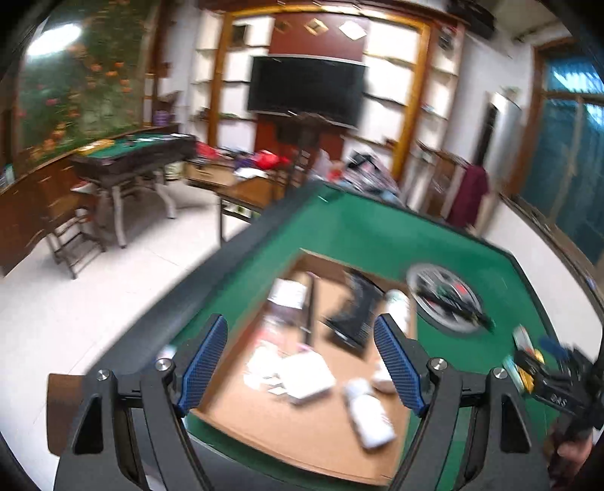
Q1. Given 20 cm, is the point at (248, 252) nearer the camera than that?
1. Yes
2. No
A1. 2. No

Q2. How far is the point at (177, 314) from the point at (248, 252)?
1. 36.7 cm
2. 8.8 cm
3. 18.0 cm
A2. 3. 18.0 cm

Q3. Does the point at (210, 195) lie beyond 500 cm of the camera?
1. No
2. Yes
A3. 1. No

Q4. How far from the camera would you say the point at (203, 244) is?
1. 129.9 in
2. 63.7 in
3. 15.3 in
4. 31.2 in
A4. 2. 63.7 in

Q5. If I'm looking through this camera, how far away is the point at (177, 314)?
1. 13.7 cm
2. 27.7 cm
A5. 2. 27.7 cm

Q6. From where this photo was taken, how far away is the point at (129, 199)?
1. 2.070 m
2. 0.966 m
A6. 1. 2.070 m

